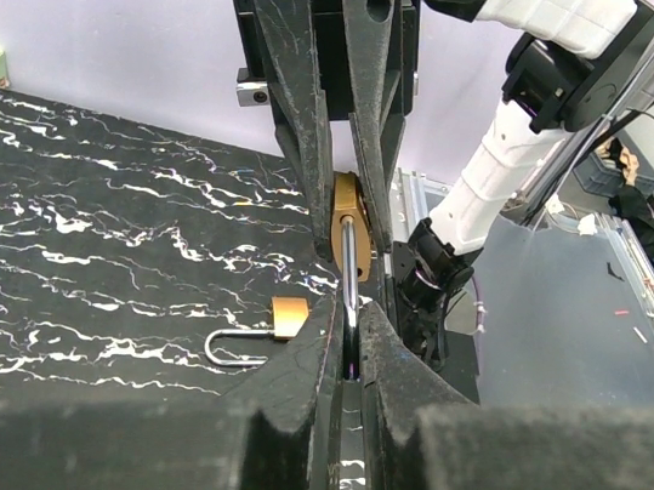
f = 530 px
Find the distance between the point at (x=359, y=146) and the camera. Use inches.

6.9 inches

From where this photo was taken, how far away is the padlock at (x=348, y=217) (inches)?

6.6 inches

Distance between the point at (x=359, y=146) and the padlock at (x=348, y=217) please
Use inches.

1.0 inches

